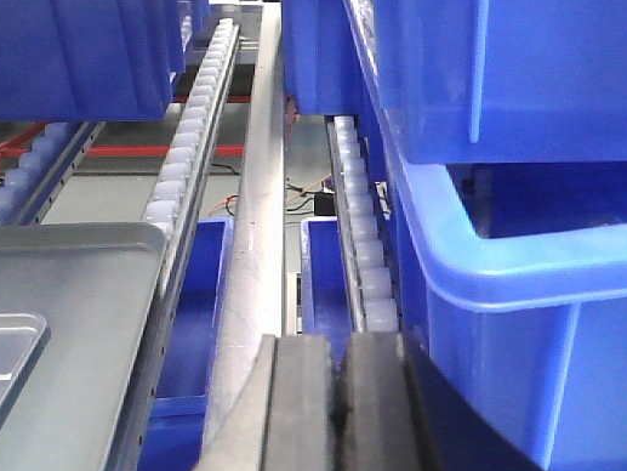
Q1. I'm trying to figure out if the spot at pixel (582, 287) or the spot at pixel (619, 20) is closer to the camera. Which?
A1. the spot at pixel (582, 287)

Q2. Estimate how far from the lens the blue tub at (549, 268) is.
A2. 0.183 m

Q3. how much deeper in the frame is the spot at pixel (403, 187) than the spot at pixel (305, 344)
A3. 0.147 m

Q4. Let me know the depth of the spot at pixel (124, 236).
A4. 0.477 m

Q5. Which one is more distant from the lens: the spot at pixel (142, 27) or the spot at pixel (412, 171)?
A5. the spot at pixel (142, 27)

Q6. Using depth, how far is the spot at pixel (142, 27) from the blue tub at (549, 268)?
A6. 0.558 m

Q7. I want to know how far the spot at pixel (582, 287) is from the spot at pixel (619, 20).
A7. 0.105 m

